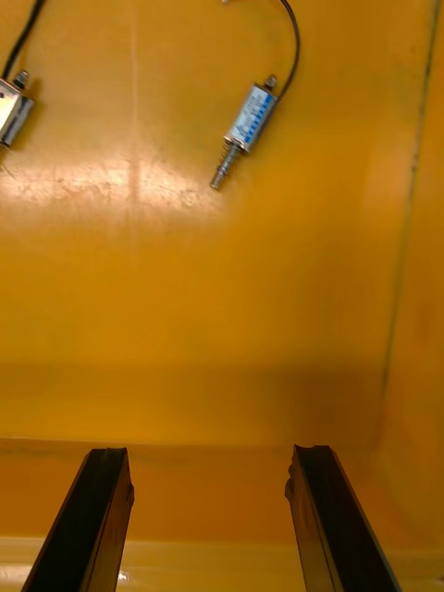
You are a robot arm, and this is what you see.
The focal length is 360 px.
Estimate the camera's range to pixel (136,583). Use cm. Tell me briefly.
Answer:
17.2 cm, roughly.
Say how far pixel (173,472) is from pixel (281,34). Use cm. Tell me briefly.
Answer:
About 24.6 cm.
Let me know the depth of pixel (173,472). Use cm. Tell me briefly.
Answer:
About 21.1 cm from the camera.
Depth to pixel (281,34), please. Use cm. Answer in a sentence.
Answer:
It's 18.4 cm away.
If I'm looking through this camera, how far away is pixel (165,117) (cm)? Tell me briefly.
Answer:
Close to 19.2 cm.
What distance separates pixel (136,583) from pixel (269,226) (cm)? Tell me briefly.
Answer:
About 19.1 cm, straight-line.
